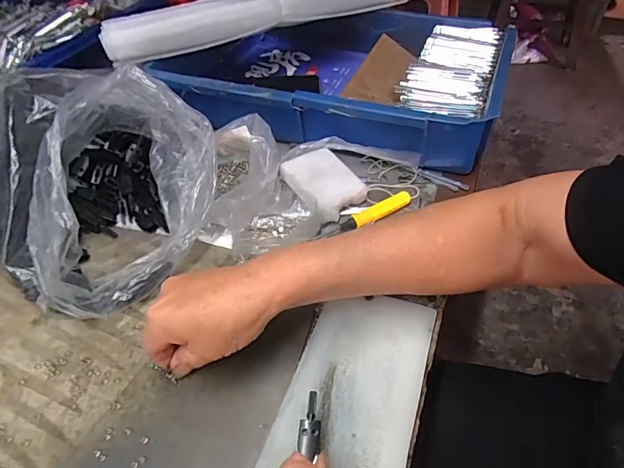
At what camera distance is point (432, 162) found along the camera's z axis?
0.469 meters

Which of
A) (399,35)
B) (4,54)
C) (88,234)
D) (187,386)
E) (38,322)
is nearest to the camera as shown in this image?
(187,386)

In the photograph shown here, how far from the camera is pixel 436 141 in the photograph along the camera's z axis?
443 mm

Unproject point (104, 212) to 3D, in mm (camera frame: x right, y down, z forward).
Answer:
(-204, -22, 456)

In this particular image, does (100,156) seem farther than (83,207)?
Yes

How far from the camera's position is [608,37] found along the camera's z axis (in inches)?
67.95

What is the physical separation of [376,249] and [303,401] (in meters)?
0.120

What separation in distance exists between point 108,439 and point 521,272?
0.313m

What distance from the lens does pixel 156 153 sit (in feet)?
1.518

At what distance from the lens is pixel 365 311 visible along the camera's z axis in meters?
0.345

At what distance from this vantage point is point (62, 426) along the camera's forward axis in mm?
323

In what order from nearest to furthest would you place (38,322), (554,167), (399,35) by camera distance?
(38,322) → (399,35) → (554,167)

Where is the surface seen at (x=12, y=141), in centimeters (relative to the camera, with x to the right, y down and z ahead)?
(-25.6, -8.1, 40.7)

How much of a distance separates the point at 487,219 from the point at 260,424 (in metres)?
0.215

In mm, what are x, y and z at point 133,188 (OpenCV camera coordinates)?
(-180, -47, 467)

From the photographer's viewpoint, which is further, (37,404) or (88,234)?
(88,234)

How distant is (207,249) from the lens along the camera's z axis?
1.389 ft

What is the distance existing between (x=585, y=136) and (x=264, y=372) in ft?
5.247

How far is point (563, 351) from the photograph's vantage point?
942mm

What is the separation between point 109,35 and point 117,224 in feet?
0.730

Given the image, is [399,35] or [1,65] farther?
[399,35]

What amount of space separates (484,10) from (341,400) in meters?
1.996

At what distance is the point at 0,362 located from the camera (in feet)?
1.191
